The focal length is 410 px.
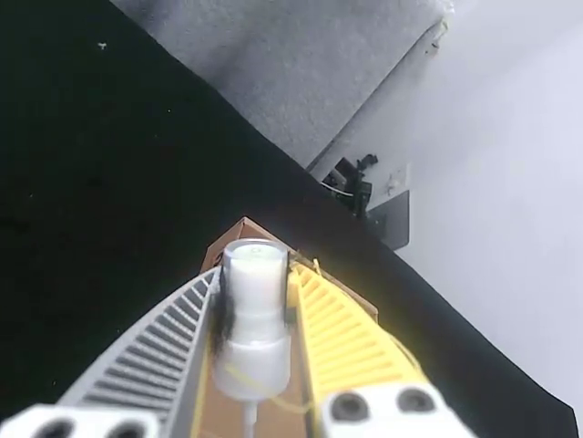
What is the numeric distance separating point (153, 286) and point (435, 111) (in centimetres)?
166.2

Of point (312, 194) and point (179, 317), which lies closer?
point (179, 317)

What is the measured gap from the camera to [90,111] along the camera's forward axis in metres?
0.336

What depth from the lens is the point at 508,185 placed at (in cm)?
115.8

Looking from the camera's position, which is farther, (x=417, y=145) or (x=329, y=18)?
(x=417, y=145)

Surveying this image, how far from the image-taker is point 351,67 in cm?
54.7

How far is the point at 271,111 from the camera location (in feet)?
1.913

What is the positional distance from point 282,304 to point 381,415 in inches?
2.30

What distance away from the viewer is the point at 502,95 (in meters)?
1.402

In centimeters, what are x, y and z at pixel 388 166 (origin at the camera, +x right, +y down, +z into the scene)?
(47.0, -20.1, 181.5)

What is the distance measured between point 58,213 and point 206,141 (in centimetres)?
16.5

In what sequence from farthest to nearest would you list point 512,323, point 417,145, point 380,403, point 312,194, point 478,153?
point 417,145 → point 478,153 → point 512,323 → point 312,194 → point 380,403

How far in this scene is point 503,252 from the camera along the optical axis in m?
1.050

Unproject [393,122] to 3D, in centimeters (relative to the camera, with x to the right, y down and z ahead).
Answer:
(53.2, -42.6, 197.3)

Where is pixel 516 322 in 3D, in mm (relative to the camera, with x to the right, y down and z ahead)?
(520, 244, 920)

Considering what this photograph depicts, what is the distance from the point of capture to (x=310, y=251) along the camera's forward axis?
0.437m

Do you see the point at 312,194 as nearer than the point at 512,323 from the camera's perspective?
Yes

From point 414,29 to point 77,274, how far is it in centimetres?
48.8

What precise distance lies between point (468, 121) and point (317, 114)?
43.71 inches

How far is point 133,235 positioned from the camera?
1.017ft

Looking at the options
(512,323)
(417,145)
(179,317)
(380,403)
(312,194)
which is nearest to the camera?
(380,403)

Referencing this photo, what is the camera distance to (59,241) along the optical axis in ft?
0.897

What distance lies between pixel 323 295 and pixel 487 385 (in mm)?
542
